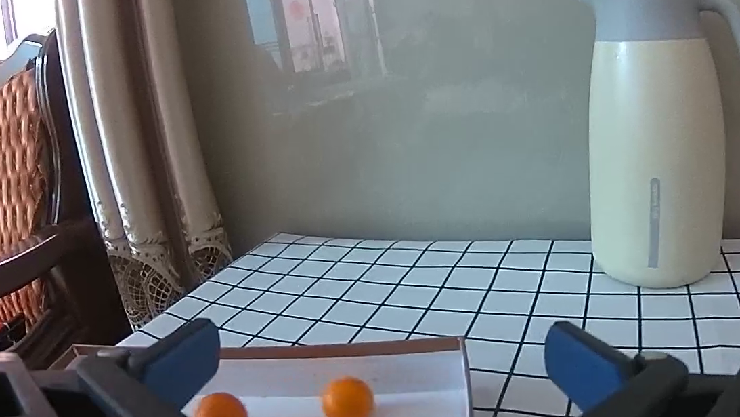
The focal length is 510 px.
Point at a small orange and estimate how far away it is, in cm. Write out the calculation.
Position in the image: (349, 397)
Opposite edges: (321, 402), (373, 402)
Apparent size = 373 - 321 = 52 px
Real size ~ 3.3 cm
Distance = focal length * real size / apparent size = 510 * 3.3 / 52 = 32.4 cm
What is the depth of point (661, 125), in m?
0.354
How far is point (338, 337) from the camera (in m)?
0.425
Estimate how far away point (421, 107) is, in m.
0.566
